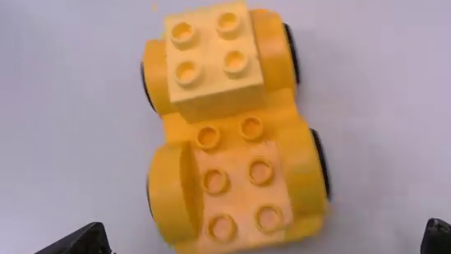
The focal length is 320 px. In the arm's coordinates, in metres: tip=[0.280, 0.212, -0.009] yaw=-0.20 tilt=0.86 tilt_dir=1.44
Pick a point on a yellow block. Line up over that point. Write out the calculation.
Yellow block: at (215, 58)
Where the gripper would land: (269, 241)
Gap right in the picture ≈ -0.016 m
Gap up in the picture ≈ 0.057 m
Picture right, in the arm's axes = (cos(yaw), sin(yaw)) = (cos(-0.20), sin(-0.20)) = (0.980, -0.199)
Picture up, in the arm's axes = (-sin(yaw), cos(yaw)) = (0.199, 0.980)
Move = gap right · picture right + gap up · picture up = -0.016 · (0.980, -0.199) + 0.057 · (0.199, 0.980) = (-0.004, 0.059) m
New position = tip + move = (0.280, 0.212) + (-0.004, 0.059) = (0.276, 0.271) m
Distance to move = √((-0.004)² + 0.059²) = 0.059 m
Lined up before the move (within 0.02 m)? 0.059 ≥ 0.02, so no
